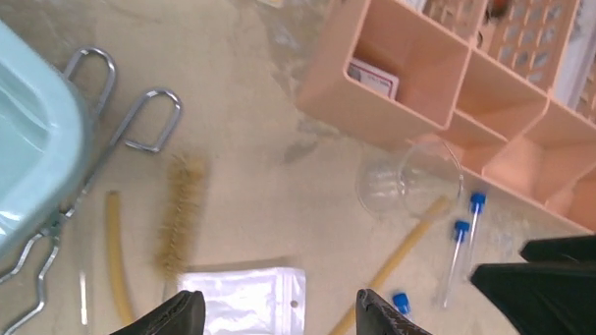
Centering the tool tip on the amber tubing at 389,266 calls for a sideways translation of 9 cm to the right.
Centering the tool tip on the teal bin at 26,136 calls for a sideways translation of 17 cm to the left.
